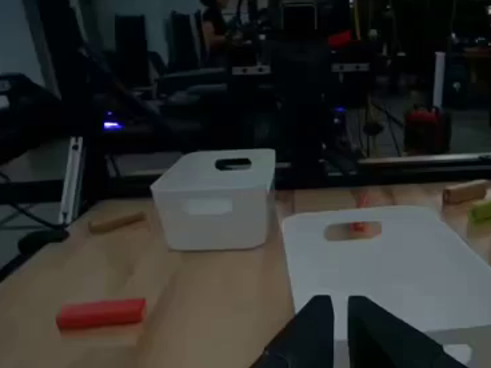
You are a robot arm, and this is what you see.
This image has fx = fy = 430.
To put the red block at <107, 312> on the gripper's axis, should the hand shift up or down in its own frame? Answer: down
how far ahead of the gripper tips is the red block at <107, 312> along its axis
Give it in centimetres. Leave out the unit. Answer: 24.8
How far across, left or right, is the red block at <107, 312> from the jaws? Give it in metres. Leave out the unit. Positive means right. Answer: -0.187
